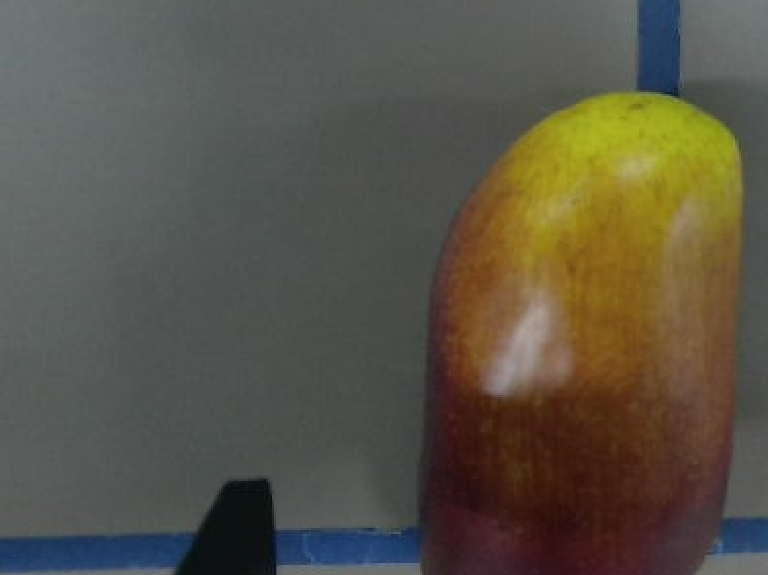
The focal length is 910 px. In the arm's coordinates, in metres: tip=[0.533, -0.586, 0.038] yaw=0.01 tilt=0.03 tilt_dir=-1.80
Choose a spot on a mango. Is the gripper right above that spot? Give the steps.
Mango: at (581, 313)
Going straight down, the gripper lands at: (540, 475)
Gap right in the picture ≈ 0.008 m
Gap up in the picture ≈ 0.031 m
Picture right, in the arm's axes = (cos(yaw), sin(yaw)) = (cos(0.01), sin(0.01)) = (1.000, 0.010)
Picture up, in the arm's axes = (-sin(yaw), cos(yaw)) = (-0.010, 1.000)
Move = gap right · picture right + gap up · picture up = 0.008 · (1.000, 0.010) + 0.031 · (-0.010, 1.000) = (0.008, 0.031) m
New position = tip + move = (0.533, -0.586) + (0.008, 0.031) = (0.541, -0.555) m
Distance to move = √(0.008² + 0.031²) = 0.032 m
Lined up (within 0.02 m)? 0.032 ≥ 0.02, so no
